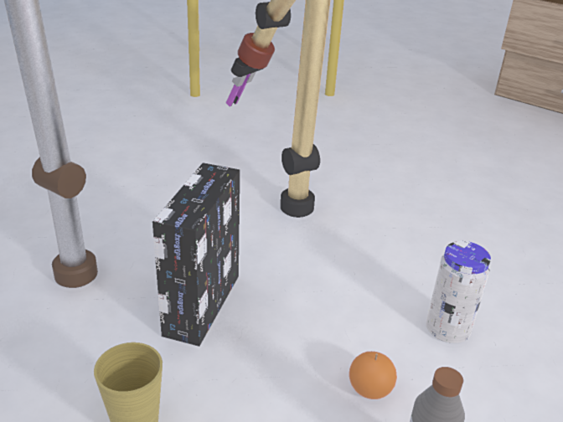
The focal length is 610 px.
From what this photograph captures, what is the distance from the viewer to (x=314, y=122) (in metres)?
1.10

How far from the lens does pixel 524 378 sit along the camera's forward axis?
2.873 feet

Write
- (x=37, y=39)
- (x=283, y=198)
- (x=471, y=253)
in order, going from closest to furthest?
(x=37, y=39) → (x=471, y=253) → (x=283, y=198)

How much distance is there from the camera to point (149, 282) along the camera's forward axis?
1007 millimetres

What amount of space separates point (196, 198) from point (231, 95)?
0.59 meters

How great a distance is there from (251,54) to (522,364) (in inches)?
30.98

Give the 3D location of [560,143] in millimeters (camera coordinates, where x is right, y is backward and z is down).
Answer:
(691, -1532, -168)

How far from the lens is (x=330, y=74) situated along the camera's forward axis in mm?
1689

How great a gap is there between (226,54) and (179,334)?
4.268 feet

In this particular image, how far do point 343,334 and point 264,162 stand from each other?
0.56 metres

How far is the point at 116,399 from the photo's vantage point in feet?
2.26

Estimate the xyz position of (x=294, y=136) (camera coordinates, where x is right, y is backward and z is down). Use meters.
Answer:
(0.024, -1.117, -0.138)

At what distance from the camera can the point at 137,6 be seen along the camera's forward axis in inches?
95.56

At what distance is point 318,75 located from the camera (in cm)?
104.5

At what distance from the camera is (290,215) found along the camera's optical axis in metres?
1.19

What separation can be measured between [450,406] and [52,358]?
1.794 feet

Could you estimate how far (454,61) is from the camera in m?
2.02

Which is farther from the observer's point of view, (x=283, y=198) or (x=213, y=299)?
(x=283, y=198)

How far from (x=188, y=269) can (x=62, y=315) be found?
256mm

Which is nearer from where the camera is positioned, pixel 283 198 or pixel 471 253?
pixel 471 253

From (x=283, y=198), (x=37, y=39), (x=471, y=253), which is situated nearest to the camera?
(x=37, y=39)

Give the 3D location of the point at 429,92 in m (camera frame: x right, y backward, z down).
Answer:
(0.429, -1.781, -0.344)
